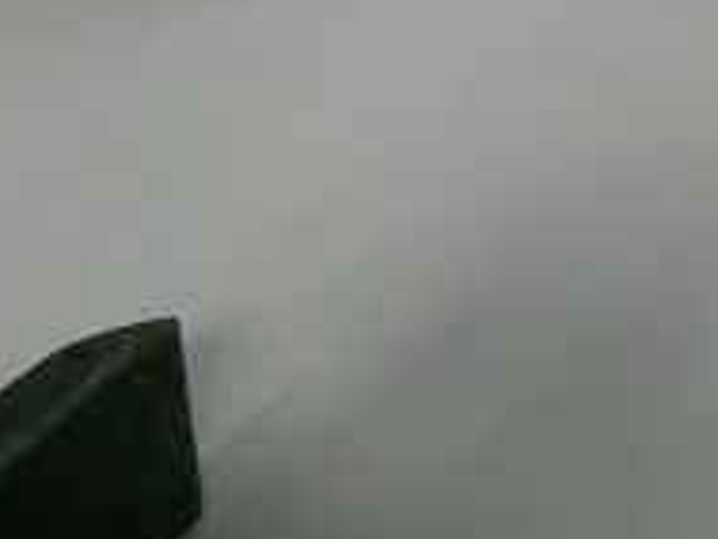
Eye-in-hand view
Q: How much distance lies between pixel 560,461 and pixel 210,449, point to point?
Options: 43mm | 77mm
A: 43mm
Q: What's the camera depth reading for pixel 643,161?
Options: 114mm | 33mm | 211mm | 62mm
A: 114mm
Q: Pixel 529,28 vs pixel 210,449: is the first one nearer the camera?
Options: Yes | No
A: No
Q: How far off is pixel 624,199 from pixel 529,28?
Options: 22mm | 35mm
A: 35mm
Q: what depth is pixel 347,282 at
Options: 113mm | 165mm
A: 113mm
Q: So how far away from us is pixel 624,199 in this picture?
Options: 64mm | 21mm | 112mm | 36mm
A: 112mm
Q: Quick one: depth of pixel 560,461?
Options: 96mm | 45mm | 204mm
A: 96mm
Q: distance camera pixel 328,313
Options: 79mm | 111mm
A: 111mm
